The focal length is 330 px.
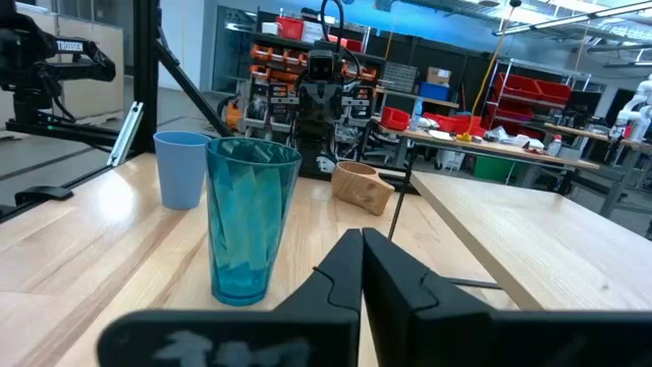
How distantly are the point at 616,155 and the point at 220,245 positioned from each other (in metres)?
4.133

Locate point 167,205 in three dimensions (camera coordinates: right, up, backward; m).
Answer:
(-0.245, -0.032, -0.503)

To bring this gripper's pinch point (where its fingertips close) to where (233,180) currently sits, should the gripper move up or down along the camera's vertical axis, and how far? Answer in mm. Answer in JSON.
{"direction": "up", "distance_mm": 22}

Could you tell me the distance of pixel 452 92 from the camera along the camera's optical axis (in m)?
4.746

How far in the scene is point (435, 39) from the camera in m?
4.713

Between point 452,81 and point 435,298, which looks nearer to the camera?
point 435,298

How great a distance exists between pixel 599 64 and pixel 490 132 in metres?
3.437

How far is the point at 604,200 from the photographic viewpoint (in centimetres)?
316.9

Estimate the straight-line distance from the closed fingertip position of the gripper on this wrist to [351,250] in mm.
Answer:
24

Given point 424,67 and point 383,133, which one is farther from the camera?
point 424,67

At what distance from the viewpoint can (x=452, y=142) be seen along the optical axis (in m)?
2.402

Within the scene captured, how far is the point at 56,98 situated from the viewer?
2.329 feet

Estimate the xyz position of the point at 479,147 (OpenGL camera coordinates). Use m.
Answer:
(1.129, 0.279, -2.438)

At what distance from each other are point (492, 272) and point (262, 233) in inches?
7.57

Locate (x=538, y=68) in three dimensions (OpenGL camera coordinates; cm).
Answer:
(308.7, 169.7, -477.0)

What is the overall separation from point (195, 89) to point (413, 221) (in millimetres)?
520

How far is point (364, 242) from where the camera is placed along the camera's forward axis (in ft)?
0.302

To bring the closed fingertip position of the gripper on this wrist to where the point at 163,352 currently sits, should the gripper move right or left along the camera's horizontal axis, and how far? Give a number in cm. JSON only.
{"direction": "left", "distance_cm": 2.9}

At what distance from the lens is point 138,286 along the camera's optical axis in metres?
0.334

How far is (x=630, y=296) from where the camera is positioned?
0.192 m

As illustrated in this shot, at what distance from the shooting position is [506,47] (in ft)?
15.870

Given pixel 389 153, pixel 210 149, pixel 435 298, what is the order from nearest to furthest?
pixel 435 298 < pixel 210 149 < pixel 389 153

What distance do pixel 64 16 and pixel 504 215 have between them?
446.3cm

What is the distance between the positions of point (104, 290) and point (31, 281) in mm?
67

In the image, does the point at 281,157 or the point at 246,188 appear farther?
the point at 281,157

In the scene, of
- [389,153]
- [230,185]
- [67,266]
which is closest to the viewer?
[230,185]

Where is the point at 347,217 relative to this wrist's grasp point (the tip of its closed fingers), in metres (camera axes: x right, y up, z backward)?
(0.026, -0.040, -0.483)
